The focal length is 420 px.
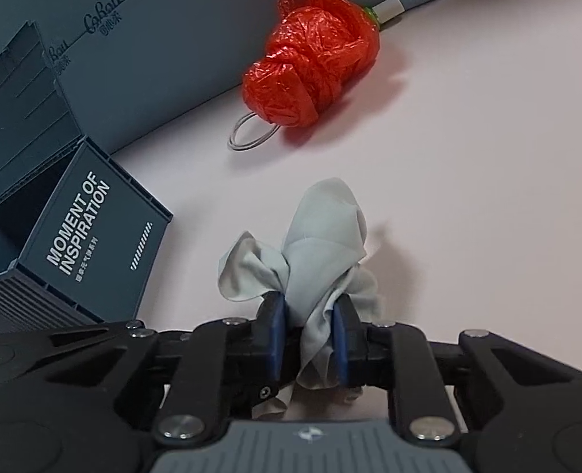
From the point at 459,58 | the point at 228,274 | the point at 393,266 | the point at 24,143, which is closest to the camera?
the point at 228,274

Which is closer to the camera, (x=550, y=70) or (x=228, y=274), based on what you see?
(x=228, y=274)

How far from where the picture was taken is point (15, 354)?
0.146m

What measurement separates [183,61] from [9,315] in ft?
0.933

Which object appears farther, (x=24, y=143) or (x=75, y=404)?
(x=24, y=143)

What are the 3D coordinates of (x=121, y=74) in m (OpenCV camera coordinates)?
(-0.181, -0.167, 0.403)

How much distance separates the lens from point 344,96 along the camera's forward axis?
0.299 meters

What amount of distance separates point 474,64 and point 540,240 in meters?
0.142

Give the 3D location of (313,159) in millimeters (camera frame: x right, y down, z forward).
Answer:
(14, -50, 276)

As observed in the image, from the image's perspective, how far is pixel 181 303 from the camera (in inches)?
10.34

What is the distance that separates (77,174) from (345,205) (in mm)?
194

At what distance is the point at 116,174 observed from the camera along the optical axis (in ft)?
0.949

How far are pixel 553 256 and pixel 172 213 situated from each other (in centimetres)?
27.1

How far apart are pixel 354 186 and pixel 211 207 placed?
115mm

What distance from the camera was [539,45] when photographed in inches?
8.67

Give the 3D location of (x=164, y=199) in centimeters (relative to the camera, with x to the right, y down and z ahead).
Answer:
(-10.8, -3.1, 35.6)

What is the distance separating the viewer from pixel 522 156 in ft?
0.615

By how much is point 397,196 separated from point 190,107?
297mm

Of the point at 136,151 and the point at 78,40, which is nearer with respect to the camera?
the point at 78,40

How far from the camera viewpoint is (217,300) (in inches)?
9.70

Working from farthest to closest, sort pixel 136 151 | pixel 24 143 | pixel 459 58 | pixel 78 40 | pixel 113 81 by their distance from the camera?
pixel 136 151 > pixel 113 81 > pixel 78 40 > pixel 24 143 > pixel 459 58

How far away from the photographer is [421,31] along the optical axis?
0.980 feet

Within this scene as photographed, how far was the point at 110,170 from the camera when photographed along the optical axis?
0.285 metres
